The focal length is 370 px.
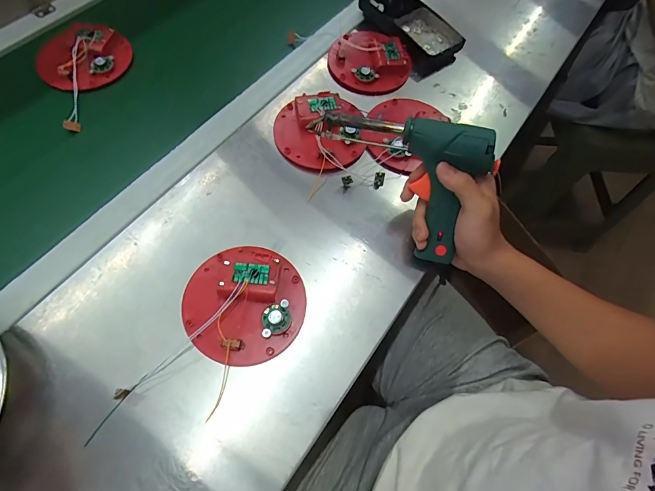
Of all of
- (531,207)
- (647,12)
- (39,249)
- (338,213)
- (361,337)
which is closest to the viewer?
(361,337)

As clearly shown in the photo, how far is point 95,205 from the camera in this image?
1.784 ft

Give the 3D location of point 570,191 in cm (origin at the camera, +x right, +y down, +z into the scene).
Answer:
(70.4, -15.7, 107.4)

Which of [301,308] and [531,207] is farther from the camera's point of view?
[531,207]

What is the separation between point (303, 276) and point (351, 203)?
0.363 ft

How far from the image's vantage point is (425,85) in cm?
55.0

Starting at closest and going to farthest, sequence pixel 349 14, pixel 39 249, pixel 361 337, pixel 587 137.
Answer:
pixel 361 337, pixel 39 249, pixel 349 14, pixel 587 137

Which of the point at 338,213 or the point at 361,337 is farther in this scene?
the point at 338,213

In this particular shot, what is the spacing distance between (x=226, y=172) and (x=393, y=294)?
0.800 ft

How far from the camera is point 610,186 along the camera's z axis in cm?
108.0

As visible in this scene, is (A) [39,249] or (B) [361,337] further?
(A) [39,249]

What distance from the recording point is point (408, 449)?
16.25 inches

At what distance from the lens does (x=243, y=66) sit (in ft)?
4.582

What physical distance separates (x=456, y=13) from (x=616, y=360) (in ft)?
2.310

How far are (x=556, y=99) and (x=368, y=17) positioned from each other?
0.577 meters

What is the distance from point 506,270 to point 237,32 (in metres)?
1.258

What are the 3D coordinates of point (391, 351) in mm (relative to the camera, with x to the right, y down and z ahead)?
(96, 157, 550)

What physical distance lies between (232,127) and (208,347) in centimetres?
29.8

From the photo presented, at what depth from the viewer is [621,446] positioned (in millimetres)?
253

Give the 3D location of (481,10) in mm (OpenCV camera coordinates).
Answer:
(320, -488, 769)

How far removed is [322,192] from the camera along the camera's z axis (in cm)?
44.3

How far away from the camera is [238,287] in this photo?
0.370 m

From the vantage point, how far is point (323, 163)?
45.7 cm
